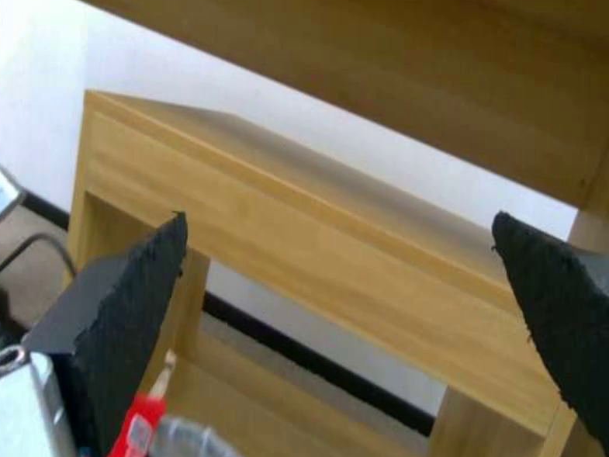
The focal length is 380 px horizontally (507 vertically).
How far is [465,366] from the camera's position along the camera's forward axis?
1.096 ft

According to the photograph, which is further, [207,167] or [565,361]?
[207,167]

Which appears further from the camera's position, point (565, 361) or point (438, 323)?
point (438, 323)

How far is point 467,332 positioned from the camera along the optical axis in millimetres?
331

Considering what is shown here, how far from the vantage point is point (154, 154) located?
15.61 inches

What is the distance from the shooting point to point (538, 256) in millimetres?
100

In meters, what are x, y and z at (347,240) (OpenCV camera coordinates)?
(0.040, 0.008, 0.350)

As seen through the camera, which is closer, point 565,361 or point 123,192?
point 565,361

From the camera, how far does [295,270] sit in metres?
0.365

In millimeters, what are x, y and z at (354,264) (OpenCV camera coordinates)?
(46, 25, 350)

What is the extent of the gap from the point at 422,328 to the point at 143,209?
30.2cm

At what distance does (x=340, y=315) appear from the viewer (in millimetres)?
358

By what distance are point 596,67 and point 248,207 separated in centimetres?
56.0

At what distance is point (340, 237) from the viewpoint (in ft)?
1.153

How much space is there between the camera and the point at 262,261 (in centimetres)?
37.3

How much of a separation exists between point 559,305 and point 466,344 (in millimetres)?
261

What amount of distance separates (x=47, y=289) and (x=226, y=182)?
93.0 centimetres

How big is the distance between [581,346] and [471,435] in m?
0.540

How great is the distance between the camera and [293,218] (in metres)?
0.361

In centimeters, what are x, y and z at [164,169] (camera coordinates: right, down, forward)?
(-14.6, -4.7, 39.6)

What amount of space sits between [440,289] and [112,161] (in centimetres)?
35.6
